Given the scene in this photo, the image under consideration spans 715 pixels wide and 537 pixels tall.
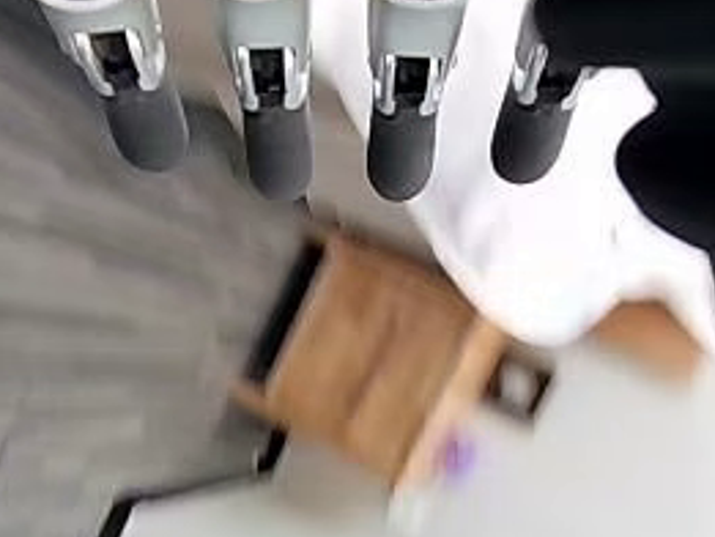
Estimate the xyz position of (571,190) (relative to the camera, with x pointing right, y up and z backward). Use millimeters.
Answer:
(223, 80, -914)

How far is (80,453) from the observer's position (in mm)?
1233

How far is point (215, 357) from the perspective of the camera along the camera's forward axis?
1.452m

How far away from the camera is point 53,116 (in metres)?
0.928

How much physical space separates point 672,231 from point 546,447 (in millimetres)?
1591

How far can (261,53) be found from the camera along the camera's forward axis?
153 mm

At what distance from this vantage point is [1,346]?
1.000m

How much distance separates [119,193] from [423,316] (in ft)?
1.898

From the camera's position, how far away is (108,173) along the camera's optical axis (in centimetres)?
103.8

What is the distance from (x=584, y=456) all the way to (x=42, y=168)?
1.103m

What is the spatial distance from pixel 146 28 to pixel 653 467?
1571mm

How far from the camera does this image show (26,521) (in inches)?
46.62

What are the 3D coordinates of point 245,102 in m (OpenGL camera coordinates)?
(-0.022, 0.032, -0.172)

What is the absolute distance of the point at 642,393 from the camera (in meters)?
1.569

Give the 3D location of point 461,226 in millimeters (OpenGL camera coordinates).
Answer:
(97, 39, -809)

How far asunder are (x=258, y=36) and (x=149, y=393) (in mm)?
1237

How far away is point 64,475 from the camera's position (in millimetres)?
1221
